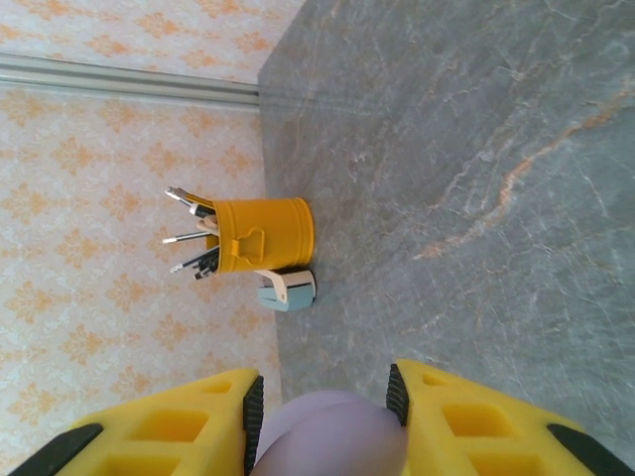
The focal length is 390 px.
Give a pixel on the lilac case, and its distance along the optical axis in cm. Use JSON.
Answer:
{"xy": [332, 436], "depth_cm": 8.6}

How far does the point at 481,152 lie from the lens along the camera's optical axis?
0.247 m

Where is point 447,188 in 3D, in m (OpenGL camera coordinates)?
(0.090, 0.032, -0.274)

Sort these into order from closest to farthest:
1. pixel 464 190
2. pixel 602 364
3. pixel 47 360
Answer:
pixel 602 364 → pixel 464 190 → pixel 47 360

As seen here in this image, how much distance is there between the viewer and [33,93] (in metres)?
0.570

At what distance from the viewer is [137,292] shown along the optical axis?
0.613m

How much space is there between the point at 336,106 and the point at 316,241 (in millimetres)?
159

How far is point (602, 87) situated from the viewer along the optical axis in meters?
0.182

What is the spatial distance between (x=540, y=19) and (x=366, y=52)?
0.572 ft

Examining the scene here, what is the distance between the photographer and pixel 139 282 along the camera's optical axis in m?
0.615

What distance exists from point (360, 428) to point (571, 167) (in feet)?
0.588

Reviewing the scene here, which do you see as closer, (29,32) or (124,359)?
(29,32)

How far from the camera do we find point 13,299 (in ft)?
1.779

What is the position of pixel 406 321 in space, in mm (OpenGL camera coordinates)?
(71, -73, -325)

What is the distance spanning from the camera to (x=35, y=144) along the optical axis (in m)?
0.567

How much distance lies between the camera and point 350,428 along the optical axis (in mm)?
88

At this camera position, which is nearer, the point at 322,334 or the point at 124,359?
the point at 322,334

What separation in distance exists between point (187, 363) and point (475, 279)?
0.531m
